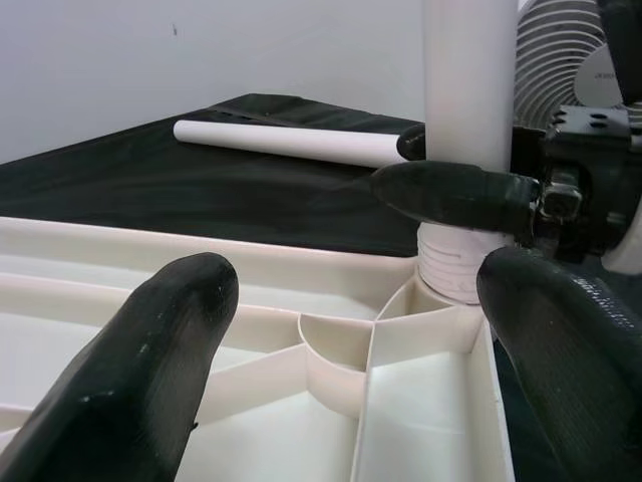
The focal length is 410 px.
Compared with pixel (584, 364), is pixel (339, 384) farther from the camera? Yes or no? Yes
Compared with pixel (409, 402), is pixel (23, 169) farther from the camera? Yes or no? Yes
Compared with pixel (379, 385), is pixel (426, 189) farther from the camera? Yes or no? No
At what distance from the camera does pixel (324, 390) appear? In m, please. 0.186 m
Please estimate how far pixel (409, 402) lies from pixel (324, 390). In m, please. 0.040 m
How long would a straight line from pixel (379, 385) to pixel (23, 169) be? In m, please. 0.408 m
